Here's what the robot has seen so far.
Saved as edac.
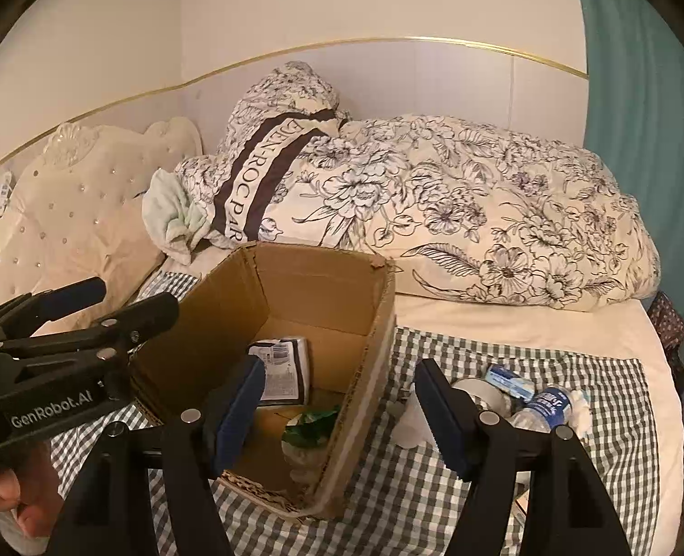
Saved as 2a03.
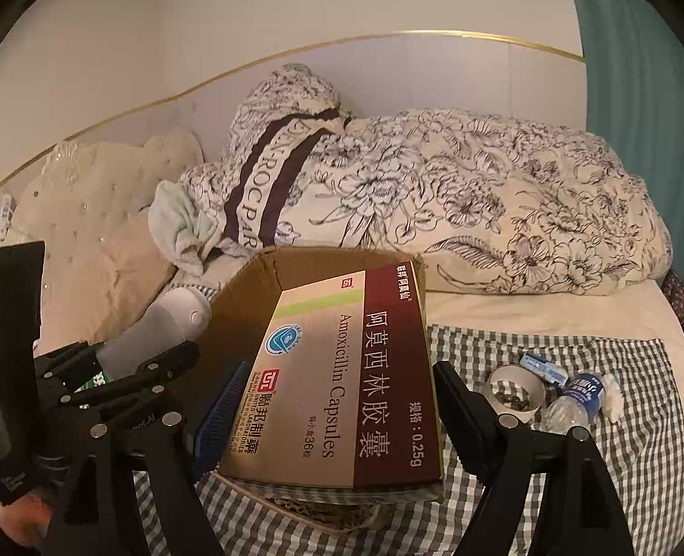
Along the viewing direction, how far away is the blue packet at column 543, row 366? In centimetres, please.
Somewhere near 27.6cm.
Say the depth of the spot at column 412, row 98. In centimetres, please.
I'd say 91.5cm.
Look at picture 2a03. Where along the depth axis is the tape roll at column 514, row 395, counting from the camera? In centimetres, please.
Depth: 29.4cm.
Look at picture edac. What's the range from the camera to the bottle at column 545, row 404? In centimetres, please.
24.2cm.
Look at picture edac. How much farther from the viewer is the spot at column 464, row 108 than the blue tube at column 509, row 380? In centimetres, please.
Looks like 57.0cm.
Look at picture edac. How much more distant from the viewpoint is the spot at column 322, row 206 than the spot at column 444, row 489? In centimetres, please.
23.8cm.
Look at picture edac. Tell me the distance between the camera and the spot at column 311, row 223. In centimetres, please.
47.2cm.
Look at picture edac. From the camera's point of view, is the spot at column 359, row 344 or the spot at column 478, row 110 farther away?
Probably the spot at column 478, row 110.
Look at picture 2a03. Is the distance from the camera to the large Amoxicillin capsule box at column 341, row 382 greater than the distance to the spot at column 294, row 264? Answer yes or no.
No.
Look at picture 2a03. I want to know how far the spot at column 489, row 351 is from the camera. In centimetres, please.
Maybe 35.8cm.
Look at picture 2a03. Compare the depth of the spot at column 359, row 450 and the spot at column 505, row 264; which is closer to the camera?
The spot at column 359, row 450 is in front.
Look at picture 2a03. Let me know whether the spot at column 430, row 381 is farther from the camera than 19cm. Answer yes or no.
No.
